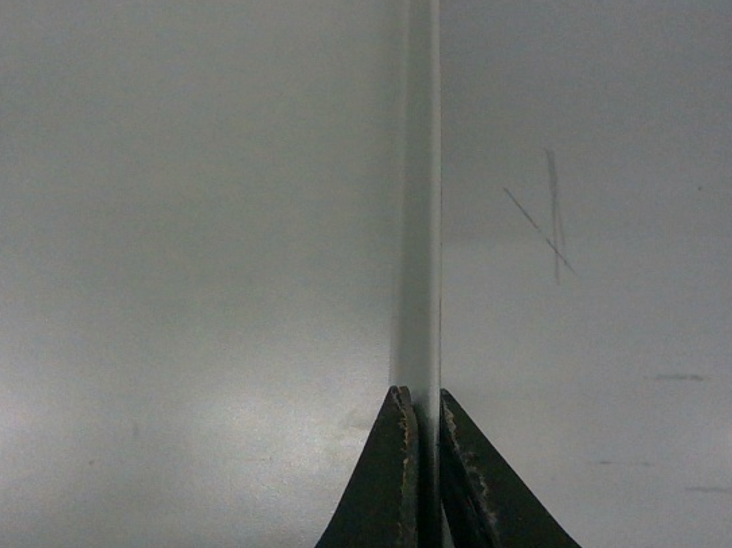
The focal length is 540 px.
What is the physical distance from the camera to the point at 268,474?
10.3 centimetres

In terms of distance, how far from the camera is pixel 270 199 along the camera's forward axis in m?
0.127

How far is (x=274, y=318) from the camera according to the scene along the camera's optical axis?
11.6 cm

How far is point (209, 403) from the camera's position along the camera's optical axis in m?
0.108

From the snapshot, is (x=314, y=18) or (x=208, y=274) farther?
(x=314, y=18)

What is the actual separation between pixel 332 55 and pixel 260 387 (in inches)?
3.56

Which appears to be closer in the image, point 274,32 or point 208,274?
point 208,274

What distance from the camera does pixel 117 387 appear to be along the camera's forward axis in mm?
113

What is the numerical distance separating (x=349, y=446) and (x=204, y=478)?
0.096 feet

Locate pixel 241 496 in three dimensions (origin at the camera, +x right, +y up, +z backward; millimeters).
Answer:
(-24, -43, -103)

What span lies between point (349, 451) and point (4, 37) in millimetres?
168

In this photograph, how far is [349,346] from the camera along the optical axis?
12.1 cm

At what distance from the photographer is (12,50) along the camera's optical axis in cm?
16.7

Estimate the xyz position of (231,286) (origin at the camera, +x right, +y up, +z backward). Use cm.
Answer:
(-3.0, -0.3, -11.9)

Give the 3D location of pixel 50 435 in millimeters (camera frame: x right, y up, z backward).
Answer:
(-66, -34, -111)

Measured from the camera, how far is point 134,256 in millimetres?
126

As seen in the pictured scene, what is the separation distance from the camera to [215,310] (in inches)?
4.58

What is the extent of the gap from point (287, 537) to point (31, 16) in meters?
0.174

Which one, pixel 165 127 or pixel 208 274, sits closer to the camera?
pixel 208 274

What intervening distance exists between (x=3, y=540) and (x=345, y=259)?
98 millimetres

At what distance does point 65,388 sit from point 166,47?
4.06 inches
